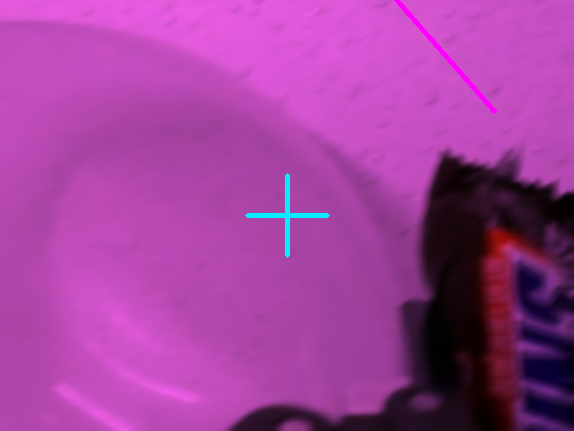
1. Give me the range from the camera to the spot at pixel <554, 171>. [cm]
30.1
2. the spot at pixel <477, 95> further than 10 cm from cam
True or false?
True.
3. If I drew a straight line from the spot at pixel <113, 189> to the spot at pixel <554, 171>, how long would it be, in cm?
15.6
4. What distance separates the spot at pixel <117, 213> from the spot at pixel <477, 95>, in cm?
13.8
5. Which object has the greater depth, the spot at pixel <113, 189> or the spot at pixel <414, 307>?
spot at pixel <113, 189>
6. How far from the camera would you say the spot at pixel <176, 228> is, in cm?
34.1
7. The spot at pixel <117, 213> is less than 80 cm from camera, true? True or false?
True.
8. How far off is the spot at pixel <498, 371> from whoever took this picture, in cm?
14.5
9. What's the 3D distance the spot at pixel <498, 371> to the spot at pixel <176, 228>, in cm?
21.1
